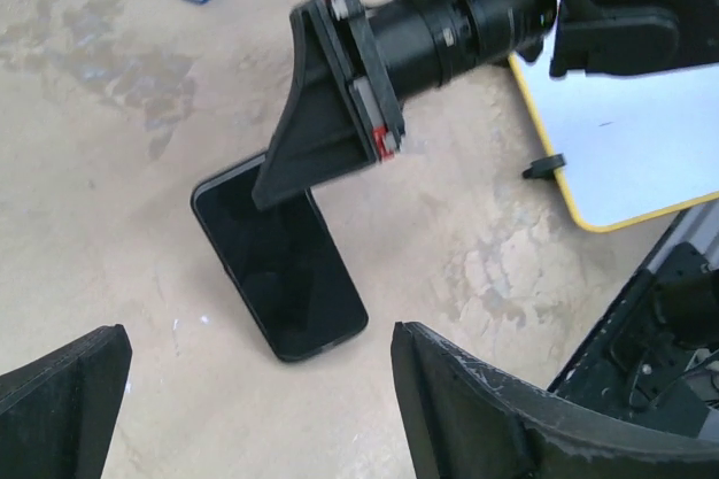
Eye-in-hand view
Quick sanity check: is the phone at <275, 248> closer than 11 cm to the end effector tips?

no

